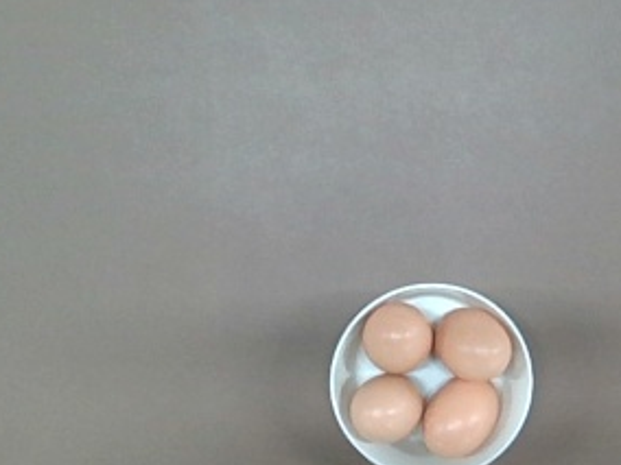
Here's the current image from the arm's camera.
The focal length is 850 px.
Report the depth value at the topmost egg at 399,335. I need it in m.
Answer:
Close to 0.492 metres.
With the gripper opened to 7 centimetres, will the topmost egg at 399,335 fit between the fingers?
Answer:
Yes.
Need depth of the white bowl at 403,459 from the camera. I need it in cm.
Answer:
It's 51.9 centimetres away.
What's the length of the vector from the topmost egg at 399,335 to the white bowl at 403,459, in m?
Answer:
It comes to 0.082 metres.
